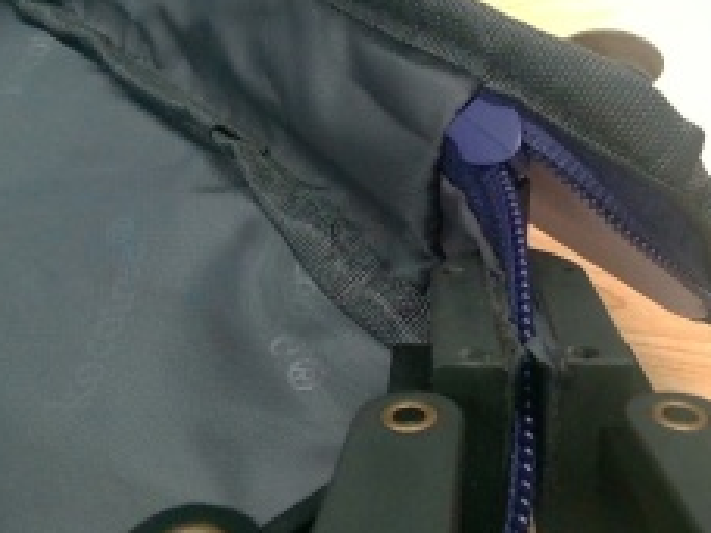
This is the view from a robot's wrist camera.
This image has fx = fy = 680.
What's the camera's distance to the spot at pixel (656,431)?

6.4 cm.

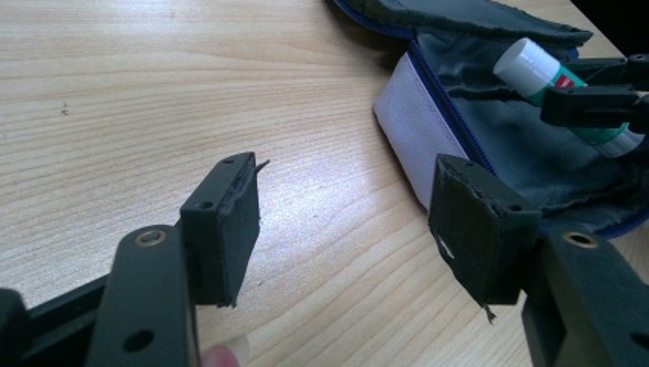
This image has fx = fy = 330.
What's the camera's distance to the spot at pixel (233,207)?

8.0 cm.

